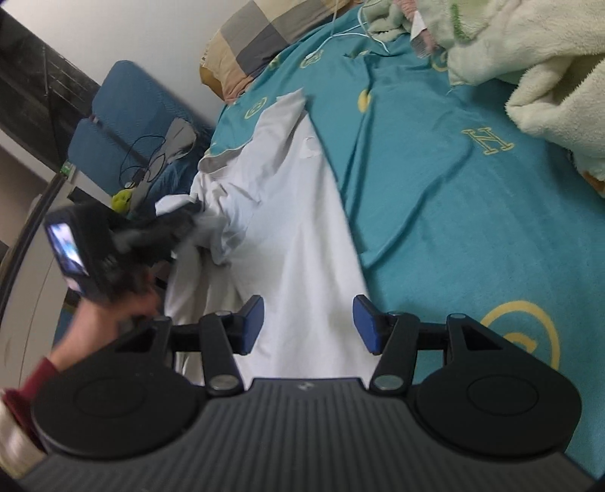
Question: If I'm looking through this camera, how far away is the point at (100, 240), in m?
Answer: 0.175 m or so.

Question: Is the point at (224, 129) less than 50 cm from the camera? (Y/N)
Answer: N.

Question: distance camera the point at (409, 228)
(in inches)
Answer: The depth is 9.0 in.

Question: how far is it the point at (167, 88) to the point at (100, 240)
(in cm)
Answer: About 125.2 cm apart.

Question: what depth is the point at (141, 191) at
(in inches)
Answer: 40.3 in or so.

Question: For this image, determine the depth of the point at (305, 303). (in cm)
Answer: Depth: 23.0 cm.

